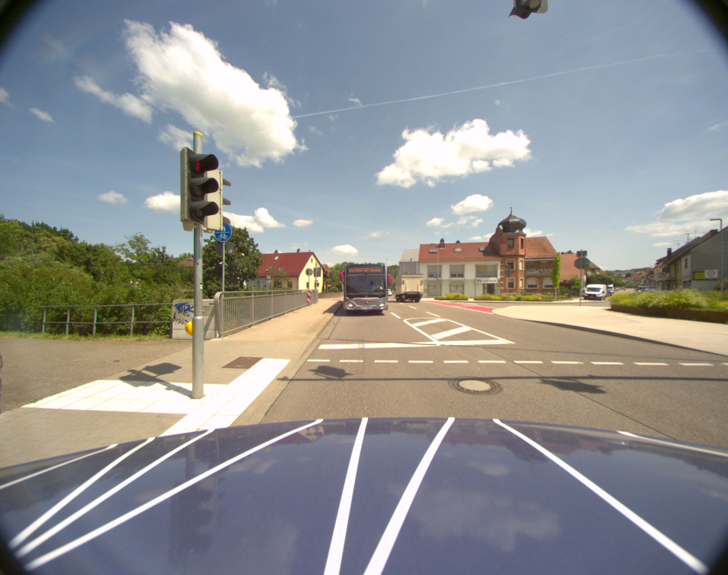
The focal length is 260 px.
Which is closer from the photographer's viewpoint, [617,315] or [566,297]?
[617,315]

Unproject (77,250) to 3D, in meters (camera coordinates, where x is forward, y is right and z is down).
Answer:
(48.45, -54.53, -7.64)

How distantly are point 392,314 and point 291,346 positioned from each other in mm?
9952

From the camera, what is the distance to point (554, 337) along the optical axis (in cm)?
810

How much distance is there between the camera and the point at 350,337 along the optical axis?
883 centimetres

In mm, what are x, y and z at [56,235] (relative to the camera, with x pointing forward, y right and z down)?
(59559, -71860, -12815)

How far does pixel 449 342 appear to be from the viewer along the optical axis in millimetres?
7691

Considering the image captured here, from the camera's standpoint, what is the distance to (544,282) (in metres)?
38.7

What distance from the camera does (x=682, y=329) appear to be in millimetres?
8537

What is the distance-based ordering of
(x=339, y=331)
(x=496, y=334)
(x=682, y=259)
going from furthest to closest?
1. (x=682, y=259)
2. (x=339, y=331)
3. (x=496, y=334)

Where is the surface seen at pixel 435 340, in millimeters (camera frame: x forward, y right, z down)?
(8104, 2210, 1576)

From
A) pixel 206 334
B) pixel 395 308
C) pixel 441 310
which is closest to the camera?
pixel 206 334

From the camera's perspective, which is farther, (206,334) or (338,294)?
(338,294)

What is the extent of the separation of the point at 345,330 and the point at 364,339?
2.16m

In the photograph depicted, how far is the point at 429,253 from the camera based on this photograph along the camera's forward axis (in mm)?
43270

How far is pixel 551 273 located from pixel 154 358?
153 ft

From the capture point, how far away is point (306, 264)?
49068mm

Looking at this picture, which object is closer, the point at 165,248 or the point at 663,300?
the point at 663,300

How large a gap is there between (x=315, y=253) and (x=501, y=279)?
111 feet

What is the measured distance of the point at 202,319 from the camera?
718cm

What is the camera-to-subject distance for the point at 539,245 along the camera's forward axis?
42500mm

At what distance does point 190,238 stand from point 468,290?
1635 inches

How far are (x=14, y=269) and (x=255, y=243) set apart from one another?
28.9m
